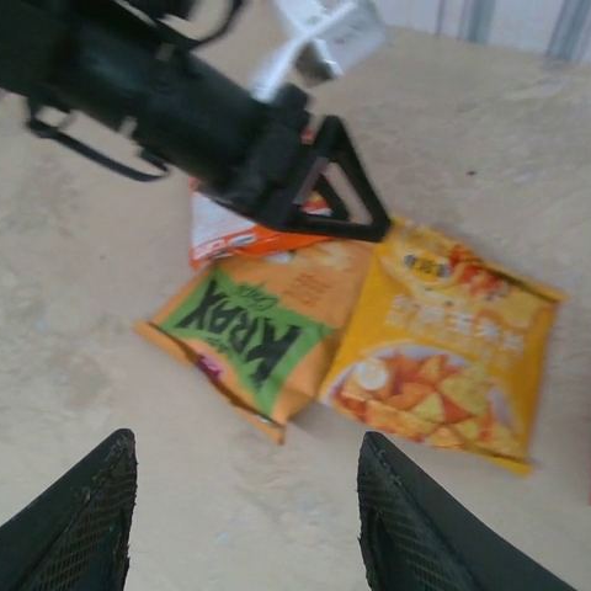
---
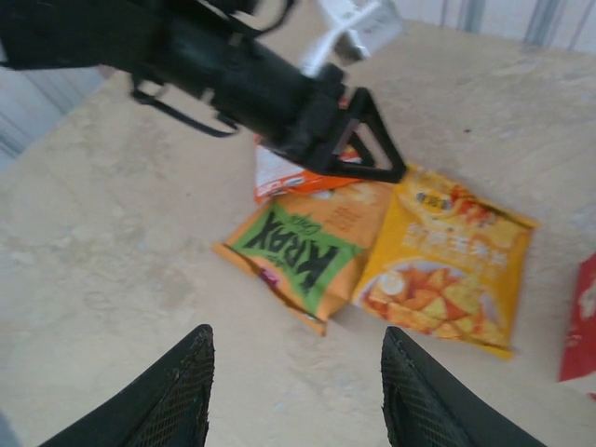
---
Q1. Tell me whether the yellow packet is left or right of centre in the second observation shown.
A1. Right.

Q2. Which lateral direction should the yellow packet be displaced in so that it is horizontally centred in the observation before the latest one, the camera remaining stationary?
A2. Left.

